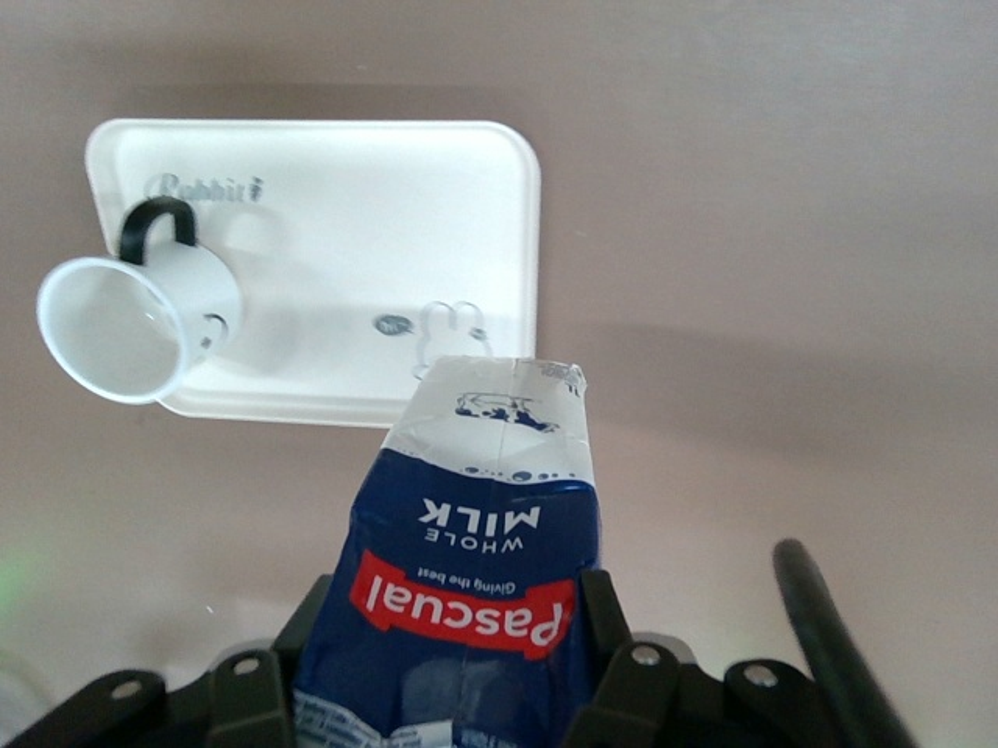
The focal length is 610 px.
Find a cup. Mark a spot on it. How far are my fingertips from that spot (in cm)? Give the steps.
Where the fingertips would meet: pixel (462, 596), depth: about 16.4 cm
Cup: pixel (127, 323), depth: about 43.0 cm
Ahead = object depth - fingertip depth = 43.0 - 16.4 = 26.6 cm
Right of the fingertips: about -25.9 cm
Down from the fingertips: about -9.8 cm
Total distance = sqrt(ahead^2 + right^2 + down^2) = sqrt(26.6^2 + (-25.9)^2 + (-9.8)^2) = 38.4 cm
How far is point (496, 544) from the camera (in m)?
0.146
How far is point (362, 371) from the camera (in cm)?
46.4
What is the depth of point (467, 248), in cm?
41.4
